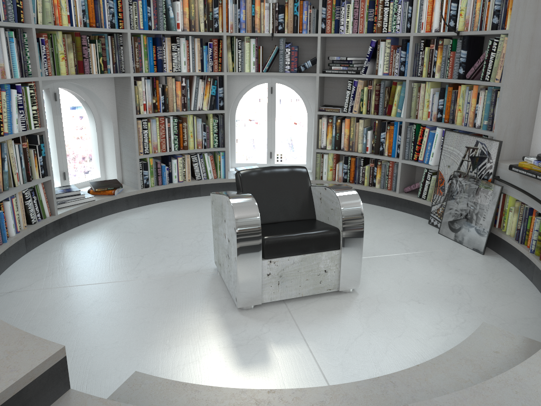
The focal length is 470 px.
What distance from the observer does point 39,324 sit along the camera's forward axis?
2.63 m

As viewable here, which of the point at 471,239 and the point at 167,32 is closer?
the point at 471,239

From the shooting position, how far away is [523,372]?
175 cm

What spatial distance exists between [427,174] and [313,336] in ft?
7.68

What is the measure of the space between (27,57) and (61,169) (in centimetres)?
517

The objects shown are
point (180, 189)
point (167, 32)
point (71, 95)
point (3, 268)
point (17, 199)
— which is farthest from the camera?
point (71, 95)

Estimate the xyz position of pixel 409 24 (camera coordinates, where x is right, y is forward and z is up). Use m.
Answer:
(1.25, 4.21, 1.48)

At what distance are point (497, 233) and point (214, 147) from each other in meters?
2.78

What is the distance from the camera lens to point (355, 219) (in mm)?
2879

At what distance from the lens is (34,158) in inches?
142

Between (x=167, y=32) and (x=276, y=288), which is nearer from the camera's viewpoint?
(x=276, y=288)

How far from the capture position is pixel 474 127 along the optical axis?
388 centimetres

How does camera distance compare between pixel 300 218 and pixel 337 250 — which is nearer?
pixel 337 250

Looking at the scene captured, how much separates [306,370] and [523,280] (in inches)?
72.2

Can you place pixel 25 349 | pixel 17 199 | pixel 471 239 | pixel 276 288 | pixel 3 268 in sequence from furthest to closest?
pixel 471 239 → pixel 17 199 → pixel 3 268 → pixel 276 288 → pixel 25 349

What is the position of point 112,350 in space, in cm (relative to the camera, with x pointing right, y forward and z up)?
(-81, 242, -83)

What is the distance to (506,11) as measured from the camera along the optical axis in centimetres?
347

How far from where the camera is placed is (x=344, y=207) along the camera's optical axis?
9.38ft

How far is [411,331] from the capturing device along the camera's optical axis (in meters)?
2.61

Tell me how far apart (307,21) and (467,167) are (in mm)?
2079

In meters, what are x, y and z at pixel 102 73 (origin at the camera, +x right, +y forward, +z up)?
(-1.48, 4.12, 1.02)

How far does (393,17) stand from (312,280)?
8.77ft

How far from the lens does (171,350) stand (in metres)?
2.42
